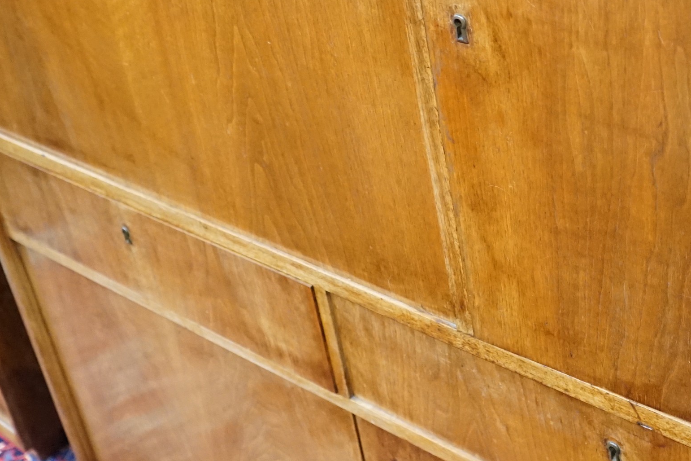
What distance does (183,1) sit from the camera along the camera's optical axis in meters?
1.19

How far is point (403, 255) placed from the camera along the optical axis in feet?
3.77

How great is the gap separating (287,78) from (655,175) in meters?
0.42

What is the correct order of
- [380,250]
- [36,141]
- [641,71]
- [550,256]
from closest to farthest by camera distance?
1. [641,71]
2. [550,256]
3. [380,250]
4. [36,141]

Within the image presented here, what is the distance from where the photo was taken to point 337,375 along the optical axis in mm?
1361

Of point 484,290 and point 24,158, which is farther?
point 24,158

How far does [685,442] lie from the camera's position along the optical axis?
99 cm

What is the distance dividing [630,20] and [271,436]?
94cm

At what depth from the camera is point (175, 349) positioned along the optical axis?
166cm

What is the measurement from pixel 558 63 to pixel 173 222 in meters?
0.68

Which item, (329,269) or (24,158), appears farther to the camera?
(24,158)

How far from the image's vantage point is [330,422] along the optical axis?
4.77 feet

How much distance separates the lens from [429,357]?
1217mm

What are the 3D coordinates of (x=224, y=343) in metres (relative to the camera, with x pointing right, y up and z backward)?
(-0.15, -0.14, -1.52)

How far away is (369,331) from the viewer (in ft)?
4.17

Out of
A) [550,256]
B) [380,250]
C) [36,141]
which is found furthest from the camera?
[36,141]

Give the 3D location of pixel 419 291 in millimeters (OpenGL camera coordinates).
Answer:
(75, -60, -1163)

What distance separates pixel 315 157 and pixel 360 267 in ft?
0.42

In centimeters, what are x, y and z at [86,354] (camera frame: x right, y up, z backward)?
(-41, -19, -189)

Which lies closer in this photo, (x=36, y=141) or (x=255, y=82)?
(x=255, y=82)

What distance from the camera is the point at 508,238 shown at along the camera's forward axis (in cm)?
101

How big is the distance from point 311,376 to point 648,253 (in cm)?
59

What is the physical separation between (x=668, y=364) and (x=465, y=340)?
23 centimetres
